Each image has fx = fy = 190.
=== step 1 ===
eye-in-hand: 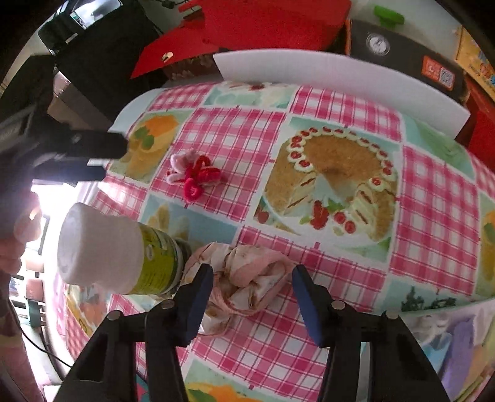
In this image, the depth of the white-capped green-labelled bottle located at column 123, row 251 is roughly 0.096 m.
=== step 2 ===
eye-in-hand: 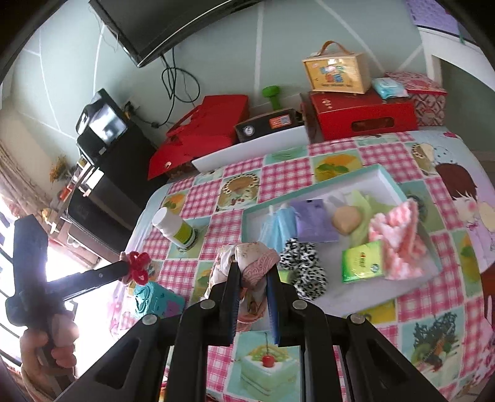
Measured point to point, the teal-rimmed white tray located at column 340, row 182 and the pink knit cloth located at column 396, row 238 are 0.177 m apart.
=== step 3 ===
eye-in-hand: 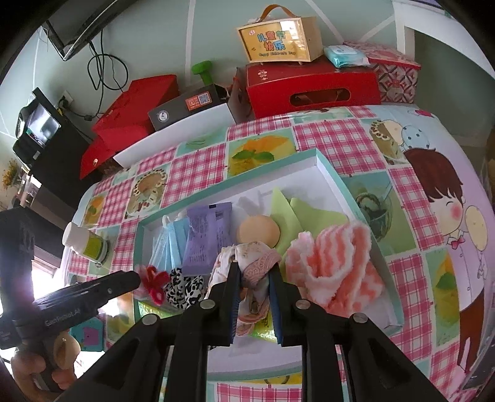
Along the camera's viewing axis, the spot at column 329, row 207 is 0.215 m out.
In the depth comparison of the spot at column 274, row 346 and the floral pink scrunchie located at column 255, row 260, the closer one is the floral pink scrunchie located at column 255, row 260.
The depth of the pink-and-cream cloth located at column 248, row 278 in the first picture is 0.121 m.
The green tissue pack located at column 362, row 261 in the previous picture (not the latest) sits 0.209 m from the camera.
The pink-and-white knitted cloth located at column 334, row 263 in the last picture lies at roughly 0.124 m from the camera.
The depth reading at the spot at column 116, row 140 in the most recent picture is 0.429 m.
